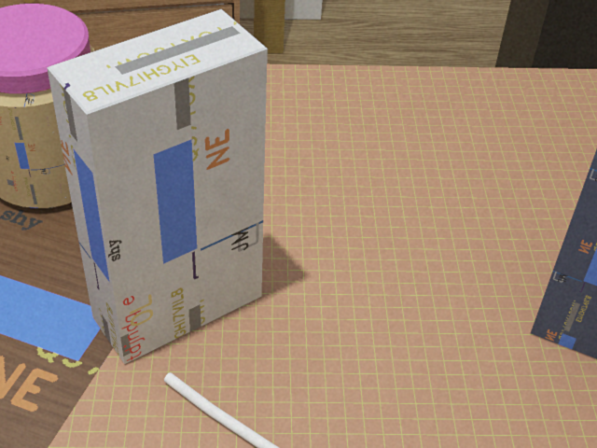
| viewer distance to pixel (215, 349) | 19.1 inches |
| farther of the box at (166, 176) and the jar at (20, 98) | the jar |
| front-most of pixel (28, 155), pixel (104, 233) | pixel (104, 233) |
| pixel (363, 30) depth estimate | 87.8 inches |
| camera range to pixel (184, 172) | 16.2 inches |
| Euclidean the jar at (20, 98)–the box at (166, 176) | 5.4 inches |
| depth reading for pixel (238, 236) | 18.3 inches |
